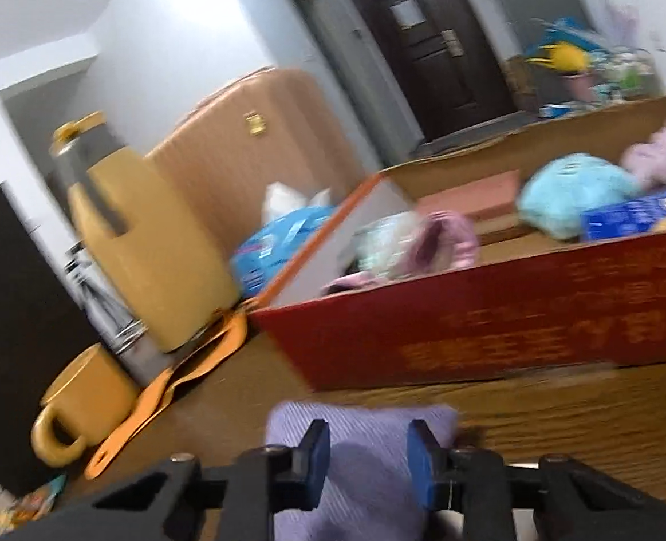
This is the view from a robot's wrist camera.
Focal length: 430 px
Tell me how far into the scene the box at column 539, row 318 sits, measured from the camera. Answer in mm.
166 millimeters
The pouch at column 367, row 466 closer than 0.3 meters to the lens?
yes
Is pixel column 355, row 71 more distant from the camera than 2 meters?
yes
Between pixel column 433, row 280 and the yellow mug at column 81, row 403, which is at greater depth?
the yellow mug at column 81, row 403
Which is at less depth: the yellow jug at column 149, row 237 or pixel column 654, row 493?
pixel column 654, row 493
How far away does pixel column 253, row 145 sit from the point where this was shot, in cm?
51.4 centimeters
